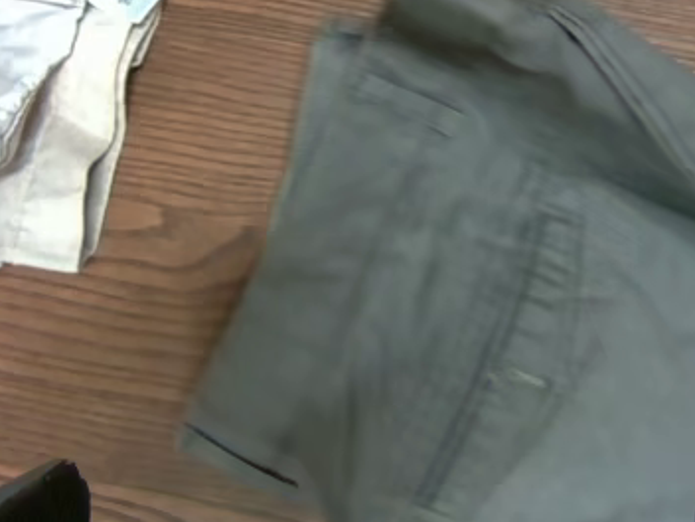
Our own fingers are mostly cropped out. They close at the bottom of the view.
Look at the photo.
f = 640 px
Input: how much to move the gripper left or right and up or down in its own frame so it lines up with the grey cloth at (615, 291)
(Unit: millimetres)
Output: 96 millimetres right, 59 millimetres down
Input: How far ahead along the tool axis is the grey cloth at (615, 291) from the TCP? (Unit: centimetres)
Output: Around 17.8 centimetres
